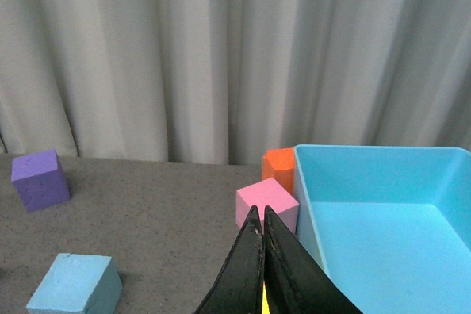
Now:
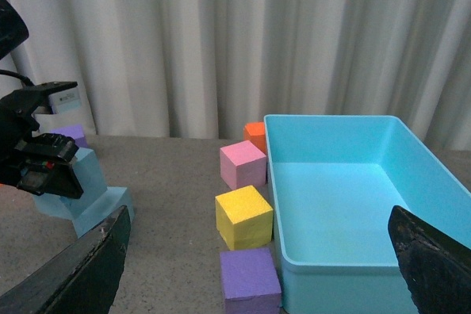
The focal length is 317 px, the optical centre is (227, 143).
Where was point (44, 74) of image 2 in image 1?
[6, 80]
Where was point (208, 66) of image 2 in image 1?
[218, 76]
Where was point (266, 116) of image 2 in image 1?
[296, 147]
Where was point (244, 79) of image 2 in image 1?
[263, 92]
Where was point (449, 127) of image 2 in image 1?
out of view
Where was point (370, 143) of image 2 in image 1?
[426, 179]
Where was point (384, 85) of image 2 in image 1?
[439, 103]
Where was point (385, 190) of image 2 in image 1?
[452, 246]
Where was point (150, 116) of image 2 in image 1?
[144, 137]
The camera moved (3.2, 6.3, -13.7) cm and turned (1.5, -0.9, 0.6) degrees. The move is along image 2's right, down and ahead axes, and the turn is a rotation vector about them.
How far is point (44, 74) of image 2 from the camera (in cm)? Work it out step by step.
Same point in image 1: (6, 80)
Lens distortion: small
With the camera's turn undone = (6, 80) rotated by (-1.5, 0.9, -0.6) degrees = (14, 91)
Parallax in x = 14 - 44 = -30 px
Pixels from centre = 14 - 227 = -213 px
Depth = (focal length × move right - pixels from centre × move ahead) / parallax = (317 × 3.2 - (-213) × (-13.7)) / (-30) = (1014.4 - 2918.1) / (-30) = -1903.7 / (-30) = 63.5 cm
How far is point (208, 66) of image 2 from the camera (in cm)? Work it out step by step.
Same point in image 1: (218, 76)
Lens distortion: small
With the camera's turn undone = (218, 76) rotated by (-1.5, 0.9, -0.6) degrees = (222, 85)
Parallax in y = 85 - 66 = 19 px
Pixels from centre = 85 - 143 = -58 px
Depth = (focal length × move down - pixels from centre × move ahead) / parallax = (317 × 6.3 - (-58) × (-13.7)) / 19 = (1997.1 - 794.6) / 19 = 1202.5 / 19 = 63.3 cm
